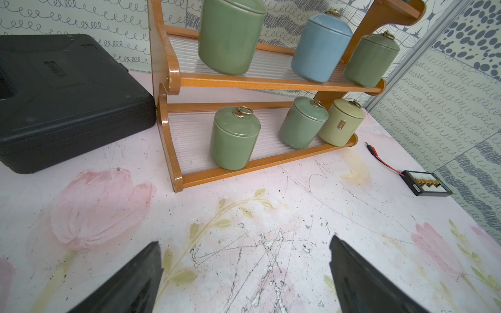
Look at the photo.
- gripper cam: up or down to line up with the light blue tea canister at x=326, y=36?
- Up.
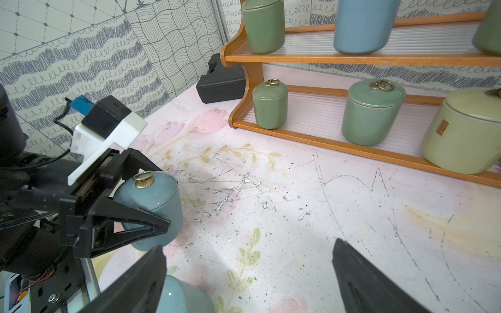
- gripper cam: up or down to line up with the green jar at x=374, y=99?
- Up.
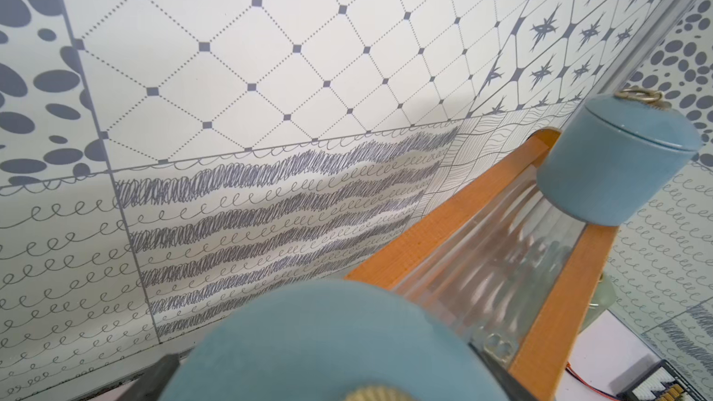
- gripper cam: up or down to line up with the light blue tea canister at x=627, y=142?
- Up.
